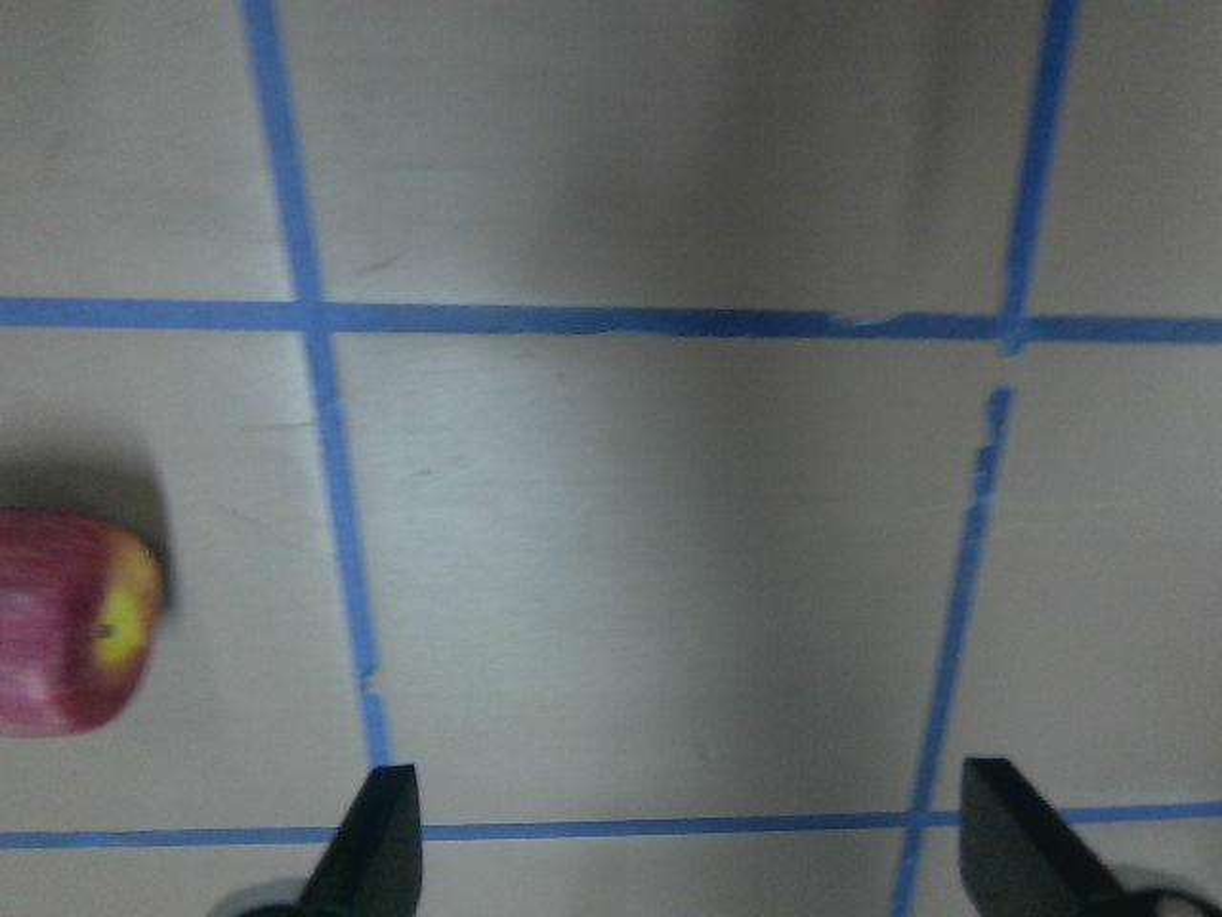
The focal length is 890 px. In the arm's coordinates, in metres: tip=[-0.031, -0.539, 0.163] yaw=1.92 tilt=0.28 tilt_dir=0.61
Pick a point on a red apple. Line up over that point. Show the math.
Red apple: at (79, 577)
Where the gripper would land: (615, 441)
Offset right in the picture ≈ -0.182 m
Offset up in the picture ≈ -0.029 m
Picture right, in the arm's axes = (cos(yaw), sin(yaw)) = (cos(1.92), sin(1.92)) = (-0.342, 0.940)
Picture up, in the arm's axes = (-sin(yaw), cos(yaw)) = (-0.940, -0.342)
Move = offset right · picture right + offset up · picture up = -0.182 · (-0.342, 0.940) + (-0.029) · (-0.940, -0.342) = (0.090, -0.161) m
New position = tip + move = (-0.031, -0.539) + (0.090, -0.161) = (0.059, -0.700) m
Distance to move = √(0.090² + (-0.161)²) = 0.184 m
Lined up to begin with (within 0.02 m)? 0.184 ≥ 0.02, so no
